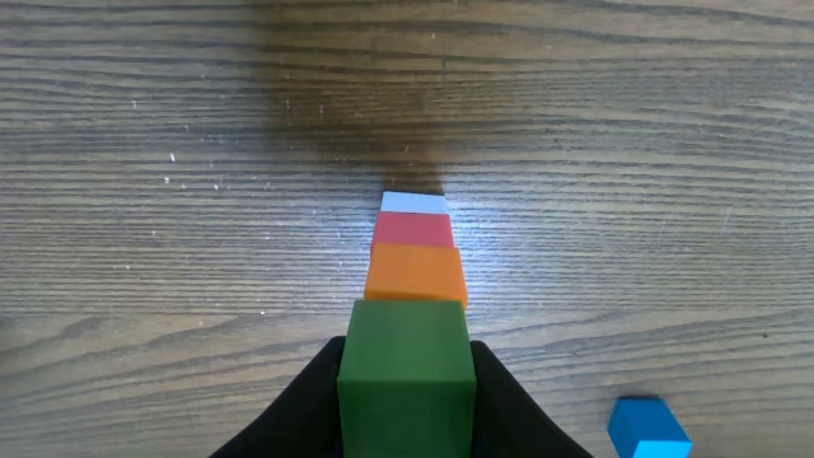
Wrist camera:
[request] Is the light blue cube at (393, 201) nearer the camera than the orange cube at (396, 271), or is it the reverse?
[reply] orange cube
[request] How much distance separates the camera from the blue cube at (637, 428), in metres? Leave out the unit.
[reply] 0.207
